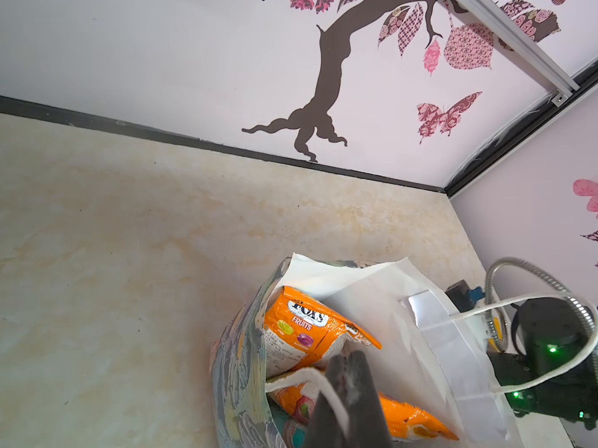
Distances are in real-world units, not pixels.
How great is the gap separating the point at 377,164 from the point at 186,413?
0.656 metres

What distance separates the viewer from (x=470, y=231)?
34.48 inches

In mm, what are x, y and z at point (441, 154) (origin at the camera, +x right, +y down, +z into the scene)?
(442, -202, 819)

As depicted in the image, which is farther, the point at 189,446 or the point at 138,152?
the point at 138,152

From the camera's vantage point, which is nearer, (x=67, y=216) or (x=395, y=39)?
(x=67, y=216)

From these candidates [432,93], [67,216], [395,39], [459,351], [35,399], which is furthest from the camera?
[432,93]

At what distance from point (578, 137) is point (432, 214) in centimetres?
41.2

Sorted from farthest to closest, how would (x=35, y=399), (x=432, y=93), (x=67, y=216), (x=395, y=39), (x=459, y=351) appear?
1. (x=432, y=93)
2. (x=395, y=39)
3. (x=67, y=216)
4. (x=35, y=399)
5. (x=459, y=351)

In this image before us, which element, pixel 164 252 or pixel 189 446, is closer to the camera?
pixel 189 446

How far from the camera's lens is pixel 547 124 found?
69.0 centimetres

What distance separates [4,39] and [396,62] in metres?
0.579

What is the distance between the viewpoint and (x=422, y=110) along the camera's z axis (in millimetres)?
658

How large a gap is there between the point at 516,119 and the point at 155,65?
89.9 cm

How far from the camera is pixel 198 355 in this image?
40.0 centimetres

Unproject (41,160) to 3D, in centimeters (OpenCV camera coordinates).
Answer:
(-33.5, -8.1, 44.0)

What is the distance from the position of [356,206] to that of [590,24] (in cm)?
62.4

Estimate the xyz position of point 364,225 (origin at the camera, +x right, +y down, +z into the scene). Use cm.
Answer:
(15.6, 0.1, 65.5)

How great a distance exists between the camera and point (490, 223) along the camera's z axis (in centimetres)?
82.3

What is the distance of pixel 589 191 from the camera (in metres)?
0.614

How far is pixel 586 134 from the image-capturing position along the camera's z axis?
62.0 centimetres

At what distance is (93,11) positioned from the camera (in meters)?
0.405

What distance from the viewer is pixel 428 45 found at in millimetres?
515

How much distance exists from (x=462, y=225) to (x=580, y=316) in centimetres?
70.1
